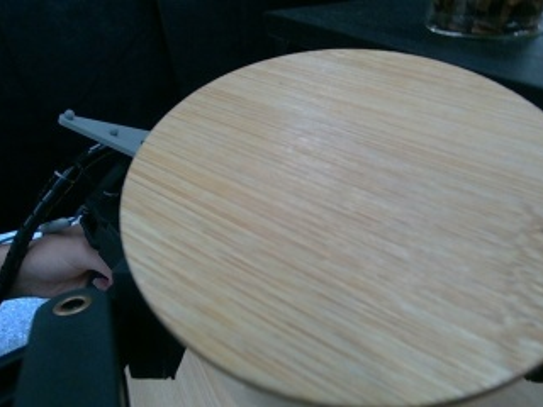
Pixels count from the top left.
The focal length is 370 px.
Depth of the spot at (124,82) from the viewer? Approx. 107.7 centimetres.
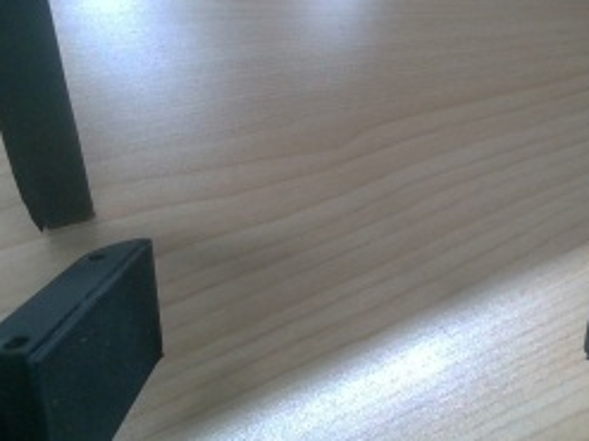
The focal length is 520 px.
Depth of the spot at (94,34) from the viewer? Approx. 20.3 centimetres.
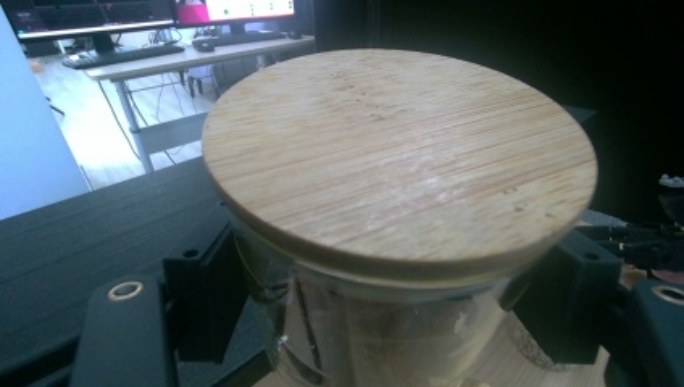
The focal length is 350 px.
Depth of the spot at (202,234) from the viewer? Approx. 7.7 centimetres.
